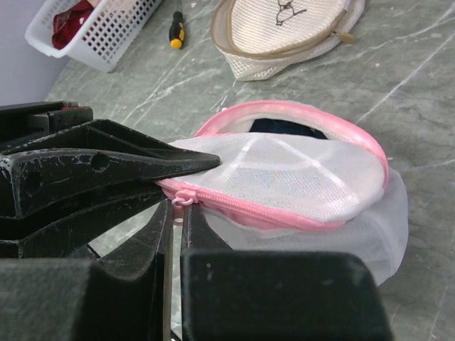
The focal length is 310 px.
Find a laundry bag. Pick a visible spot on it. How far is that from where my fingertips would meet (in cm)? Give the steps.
Where the fingertips would meet: at (182, 208), depth ≈ 14.9 cm
Laundry bag: at (271, 33), depth ≈ 38.6 cm
Ahead = object depth − fingertip depth = 38.6 − 14.9 = 23.7 cm
Right of the fingertips ≈ 10.3 cm
Down from the fingertips ≈ -18.9 cm
Straight-line distance = √(ahead² + right² + down²) = √(23.7² + 10.3² + (-18.9)²) = 32.0 cm
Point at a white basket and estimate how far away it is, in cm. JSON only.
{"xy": [108, 31], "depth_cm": 54.7}
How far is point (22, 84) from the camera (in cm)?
71.2
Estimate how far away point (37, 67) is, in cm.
72.2
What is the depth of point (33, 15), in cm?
68.5
